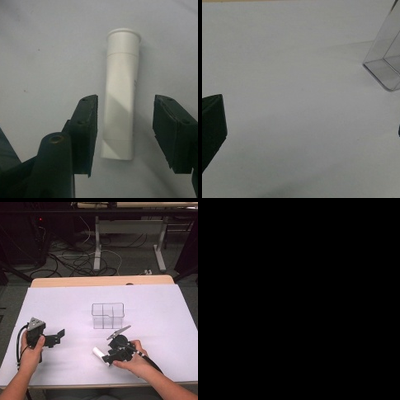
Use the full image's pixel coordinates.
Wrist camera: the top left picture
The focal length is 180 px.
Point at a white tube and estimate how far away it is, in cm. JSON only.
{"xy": [121, 94], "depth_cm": 12.6}
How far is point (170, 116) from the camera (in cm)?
7.9
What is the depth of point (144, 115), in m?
0.136
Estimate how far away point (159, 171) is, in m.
0.124
